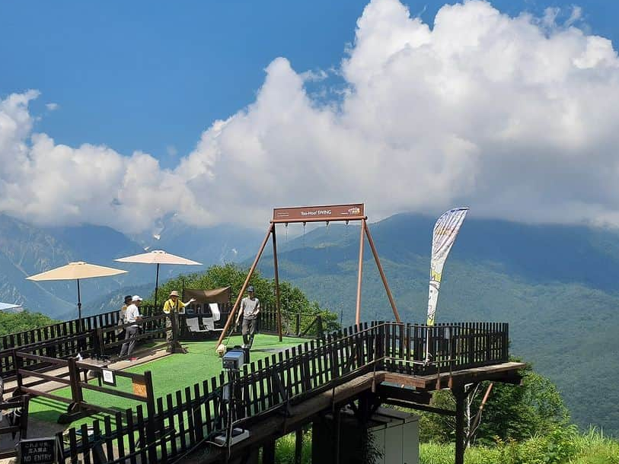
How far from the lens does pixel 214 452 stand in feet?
30.5

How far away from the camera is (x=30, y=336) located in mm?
17156

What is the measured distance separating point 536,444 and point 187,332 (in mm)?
11555

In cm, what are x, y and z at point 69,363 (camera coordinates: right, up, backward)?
(-418, -229, -1094)

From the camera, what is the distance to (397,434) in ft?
47.4

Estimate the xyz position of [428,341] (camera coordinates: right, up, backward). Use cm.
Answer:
(252, -232, -1320)

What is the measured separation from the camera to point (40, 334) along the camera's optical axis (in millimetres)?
17042

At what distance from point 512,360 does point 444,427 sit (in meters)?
24.4

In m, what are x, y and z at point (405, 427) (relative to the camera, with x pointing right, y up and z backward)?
(2.26, -4.60, -14.69)

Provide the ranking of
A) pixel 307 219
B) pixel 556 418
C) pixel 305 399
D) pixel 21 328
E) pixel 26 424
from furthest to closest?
1. pixel 21 328
2. pixel 556 418
3. pixel 307 219
4. pixel 305 399
5. pixel 26 424

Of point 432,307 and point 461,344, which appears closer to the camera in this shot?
point 461,344

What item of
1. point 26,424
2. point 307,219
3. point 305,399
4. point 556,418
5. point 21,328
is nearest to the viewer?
point 26,424

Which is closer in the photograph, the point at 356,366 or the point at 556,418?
the point at 356,366

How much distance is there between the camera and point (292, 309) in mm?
57213

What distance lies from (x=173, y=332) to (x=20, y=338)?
3817 millimetres

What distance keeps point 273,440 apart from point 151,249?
38.0 feet

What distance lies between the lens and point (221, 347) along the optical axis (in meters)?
16.5

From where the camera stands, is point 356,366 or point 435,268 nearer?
point 356,366

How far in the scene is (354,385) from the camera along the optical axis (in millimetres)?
12615

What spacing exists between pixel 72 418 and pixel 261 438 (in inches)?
138

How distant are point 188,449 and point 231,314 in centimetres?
796

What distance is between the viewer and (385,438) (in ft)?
46.5

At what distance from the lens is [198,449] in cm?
936
